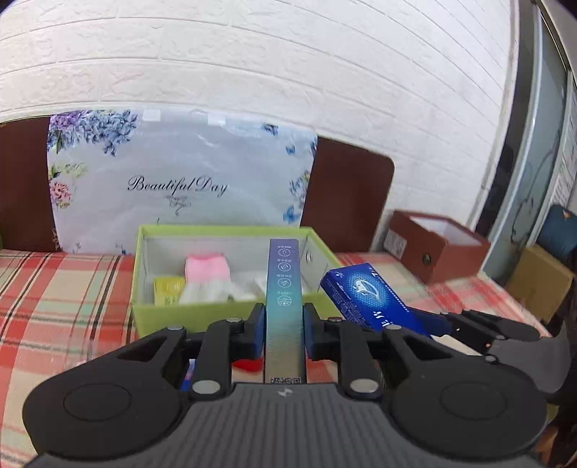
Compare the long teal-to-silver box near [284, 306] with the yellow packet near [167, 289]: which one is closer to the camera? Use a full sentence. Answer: Checking the long teal-to-silver box near [284, 306] against the yellow packet near [167, 289], the one with less depth is the long teal-to-silver box.
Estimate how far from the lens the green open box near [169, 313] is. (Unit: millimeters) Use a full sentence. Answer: The green open box near [169, 313] lies at roughly 242 millimeters from the camera.
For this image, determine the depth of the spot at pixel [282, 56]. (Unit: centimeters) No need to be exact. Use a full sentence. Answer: Seen from the camera, the spot at pixel [282, 56] lies at a depth of 38 centimeters.
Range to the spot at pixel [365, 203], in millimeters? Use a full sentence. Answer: The estimated depth of the spot at pixel [365, 203] from the camera is 568 millimeters.
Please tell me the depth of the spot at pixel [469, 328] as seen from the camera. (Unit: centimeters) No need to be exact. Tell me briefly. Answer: The depth of the spot at pixel [469, 328] is 19 centimeters.
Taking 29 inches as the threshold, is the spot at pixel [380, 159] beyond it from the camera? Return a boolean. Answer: False
